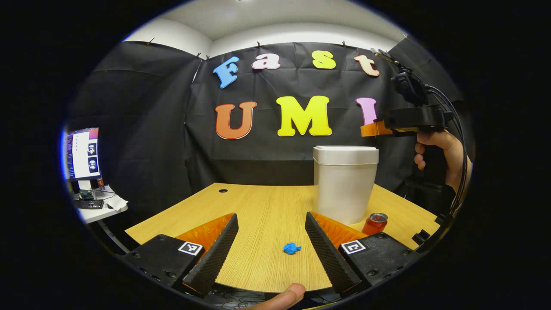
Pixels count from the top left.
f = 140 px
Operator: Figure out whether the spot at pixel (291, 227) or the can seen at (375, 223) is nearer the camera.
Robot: The can seen at (375, 223)
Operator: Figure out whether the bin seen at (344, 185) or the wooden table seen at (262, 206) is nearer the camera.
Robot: The bin
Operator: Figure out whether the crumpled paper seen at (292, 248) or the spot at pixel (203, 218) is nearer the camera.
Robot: The crumpled paper seen at (292, 248)
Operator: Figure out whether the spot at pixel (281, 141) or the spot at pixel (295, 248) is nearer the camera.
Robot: The spot at pixel (295, 248)
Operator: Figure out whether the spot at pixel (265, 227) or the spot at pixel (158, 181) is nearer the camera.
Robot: The spot at pixel (265, 227)
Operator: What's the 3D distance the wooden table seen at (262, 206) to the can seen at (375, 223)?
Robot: 42.9 centimeters
